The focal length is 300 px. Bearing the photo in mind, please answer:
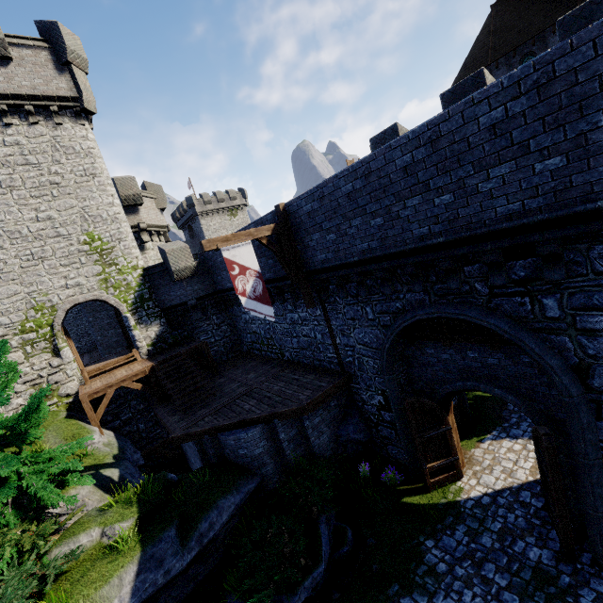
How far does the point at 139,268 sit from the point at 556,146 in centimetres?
1864

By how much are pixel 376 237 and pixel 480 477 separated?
358 inches

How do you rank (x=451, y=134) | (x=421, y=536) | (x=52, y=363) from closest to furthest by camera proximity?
(x=451, y=134) < (x=421, y=536) < (x=52, y=363)

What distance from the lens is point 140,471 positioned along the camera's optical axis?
14297mm

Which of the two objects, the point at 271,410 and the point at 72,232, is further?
the point at 72,232

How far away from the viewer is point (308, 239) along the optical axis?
1061cm

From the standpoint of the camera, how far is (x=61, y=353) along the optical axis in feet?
49.6

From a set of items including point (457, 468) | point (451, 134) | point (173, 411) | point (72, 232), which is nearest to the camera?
point (451, 134)

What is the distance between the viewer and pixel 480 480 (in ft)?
33.8

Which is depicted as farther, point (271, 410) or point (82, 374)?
point (82, 374)

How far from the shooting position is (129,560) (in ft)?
24.2

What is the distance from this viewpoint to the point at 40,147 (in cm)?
1524

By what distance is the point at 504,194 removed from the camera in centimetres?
580

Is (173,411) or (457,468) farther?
(173,411)

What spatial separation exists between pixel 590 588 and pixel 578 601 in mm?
457

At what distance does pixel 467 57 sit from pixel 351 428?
35646mm

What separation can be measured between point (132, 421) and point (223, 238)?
494 inches

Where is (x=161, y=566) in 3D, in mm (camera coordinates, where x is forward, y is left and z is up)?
(7629, 3540, -6711)

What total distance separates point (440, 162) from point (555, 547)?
10102 mm

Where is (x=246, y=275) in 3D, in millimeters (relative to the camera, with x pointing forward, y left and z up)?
(9766, 1785, 839)

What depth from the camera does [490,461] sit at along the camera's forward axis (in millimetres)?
10922

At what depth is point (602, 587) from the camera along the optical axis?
6730 mm

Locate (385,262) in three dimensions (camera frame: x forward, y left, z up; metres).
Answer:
(8.57, -2.40, 1.11)
